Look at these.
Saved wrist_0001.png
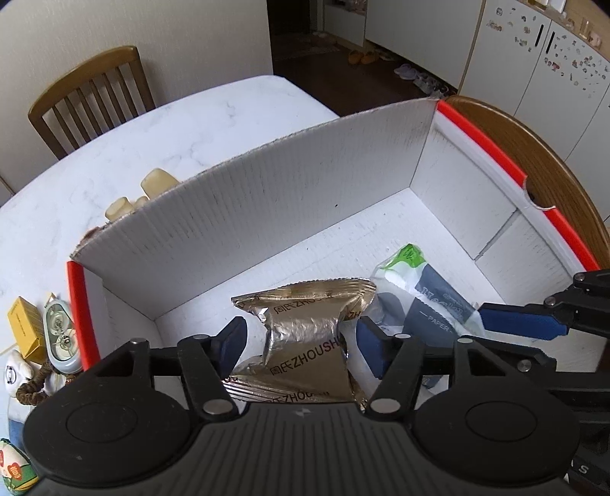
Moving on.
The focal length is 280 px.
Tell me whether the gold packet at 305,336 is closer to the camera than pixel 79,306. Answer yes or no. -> No.
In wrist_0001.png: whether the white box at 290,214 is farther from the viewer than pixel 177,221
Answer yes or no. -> Yes.
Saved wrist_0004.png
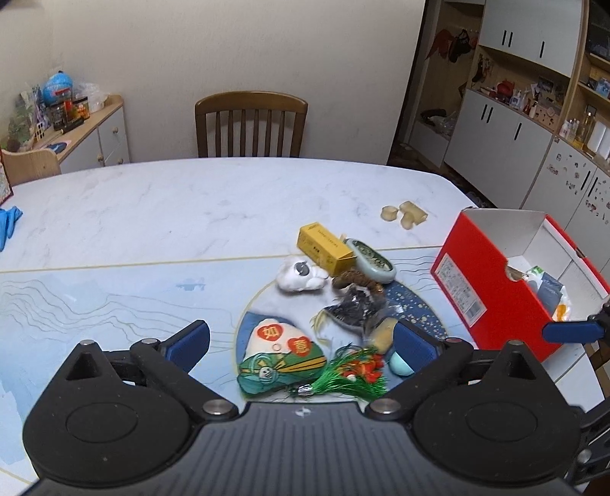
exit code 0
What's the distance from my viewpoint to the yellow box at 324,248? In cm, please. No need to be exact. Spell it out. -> Thirty-five centimetres.
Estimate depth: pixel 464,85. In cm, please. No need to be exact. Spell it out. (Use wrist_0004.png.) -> Two hundred six centimetres.
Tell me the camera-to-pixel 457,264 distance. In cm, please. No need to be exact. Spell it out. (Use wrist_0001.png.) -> Twenty-four centimetres.
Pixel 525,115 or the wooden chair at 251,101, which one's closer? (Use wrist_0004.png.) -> The wooden chair at 251,101.
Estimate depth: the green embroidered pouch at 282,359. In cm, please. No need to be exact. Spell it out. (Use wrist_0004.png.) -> Twenty-three centimetres.
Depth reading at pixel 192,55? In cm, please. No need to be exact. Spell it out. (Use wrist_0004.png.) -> Eighty-seven centimetres.
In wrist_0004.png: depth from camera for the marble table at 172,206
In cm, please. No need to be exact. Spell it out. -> Forty-three centimetres.
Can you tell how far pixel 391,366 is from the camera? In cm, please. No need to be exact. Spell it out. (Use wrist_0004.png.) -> Twenty-seven centimetres.
